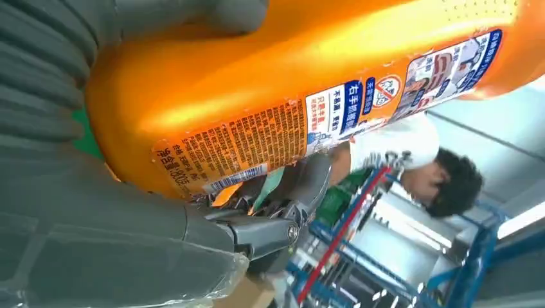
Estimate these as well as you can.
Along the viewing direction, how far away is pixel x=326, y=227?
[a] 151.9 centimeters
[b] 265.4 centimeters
b
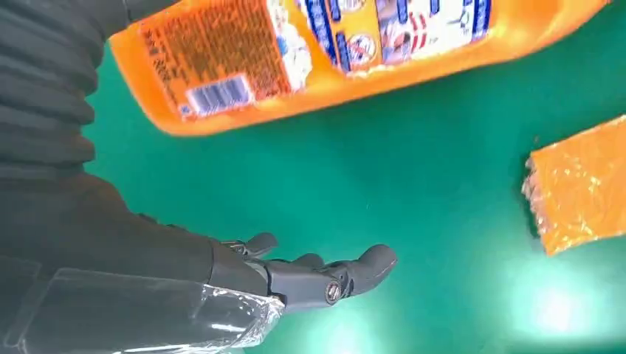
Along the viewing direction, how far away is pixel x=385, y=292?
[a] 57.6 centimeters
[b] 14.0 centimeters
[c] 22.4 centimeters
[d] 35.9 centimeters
d
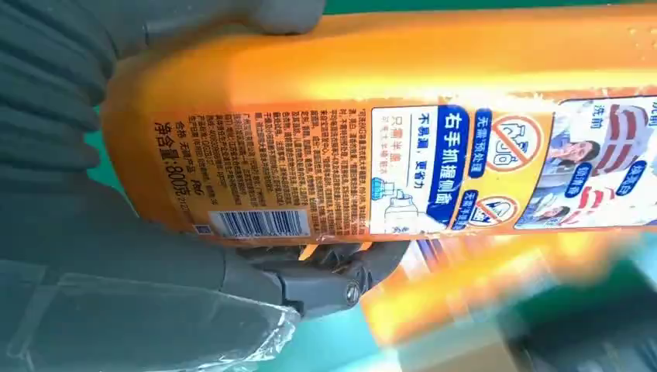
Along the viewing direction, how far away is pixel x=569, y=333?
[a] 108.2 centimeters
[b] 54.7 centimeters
b
